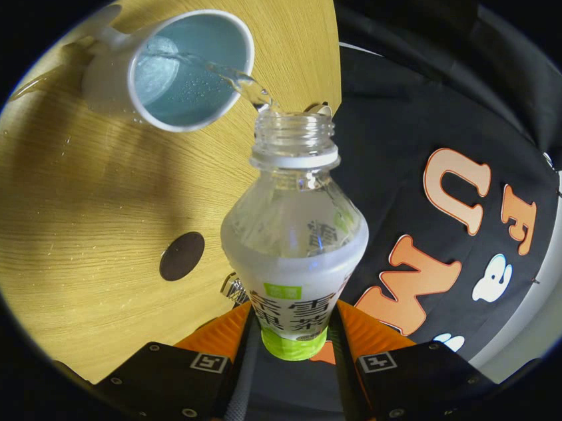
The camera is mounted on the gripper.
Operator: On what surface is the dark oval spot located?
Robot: On the wooden tabletop
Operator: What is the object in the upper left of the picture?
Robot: A white mug
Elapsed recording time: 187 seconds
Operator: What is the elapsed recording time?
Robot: 187 seconds
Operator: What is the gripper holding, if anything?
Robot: A clear plastic bottle
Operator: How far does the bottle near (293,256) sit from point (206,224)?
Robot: 0.311 m
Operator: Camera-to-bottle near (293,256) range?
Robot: 0.070 m
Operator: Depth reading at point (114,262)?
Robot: 0.204 m
